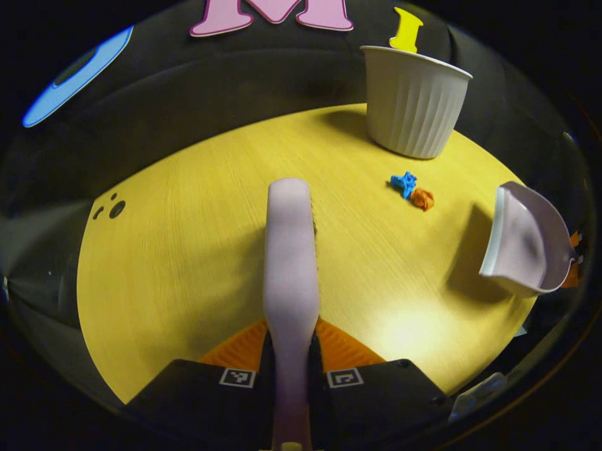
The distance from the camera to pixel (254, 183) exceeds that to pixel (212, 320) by 4.6in.
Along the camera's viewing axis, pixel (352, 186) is 11.6in out.
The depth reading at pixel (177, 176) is 13.0in.
